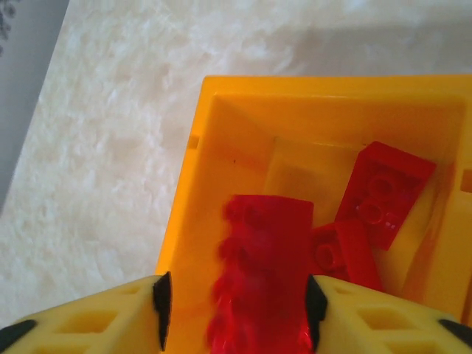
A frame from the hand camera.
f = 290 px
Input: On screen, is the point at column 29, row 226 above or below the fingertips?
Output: above
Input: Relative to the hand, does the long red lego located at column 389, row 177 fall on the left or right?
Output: right
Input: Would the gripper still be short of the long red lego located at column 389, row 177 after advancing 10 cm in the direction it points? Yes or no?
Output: no
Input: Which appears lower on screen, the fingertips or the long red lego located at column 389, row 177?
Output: the fingertips
